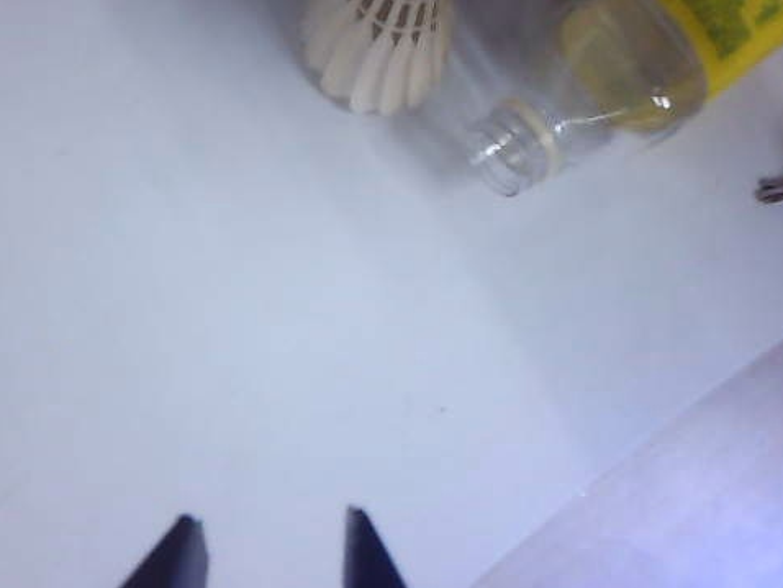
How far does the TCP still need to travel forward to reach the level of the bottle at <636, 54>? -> 0.186 meters
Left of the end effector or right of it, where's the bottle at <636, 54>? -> right
